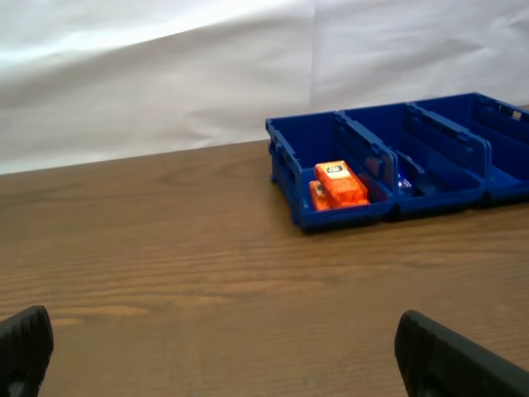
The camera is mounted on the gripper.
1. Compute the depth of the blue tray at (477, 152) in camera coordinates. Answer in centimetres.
36.8 centimetres
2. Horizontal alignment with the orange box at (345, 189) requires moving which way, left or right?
right
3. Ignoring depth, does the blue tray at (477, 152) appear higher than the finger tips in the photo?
yes
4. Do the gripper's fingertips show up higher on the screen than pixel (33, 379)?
yes
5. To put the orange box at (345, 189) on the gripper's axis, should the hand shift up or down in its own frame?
down
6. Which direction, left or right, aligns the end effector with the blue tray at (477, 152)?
right
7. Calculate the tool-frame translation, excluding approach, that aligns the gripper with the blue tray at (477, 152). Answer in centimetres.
right by 25.3 centimetres / down by 4.7 centimetres
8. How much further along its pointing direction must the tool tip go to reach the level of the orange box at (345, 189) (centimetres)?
28.5 centimetres
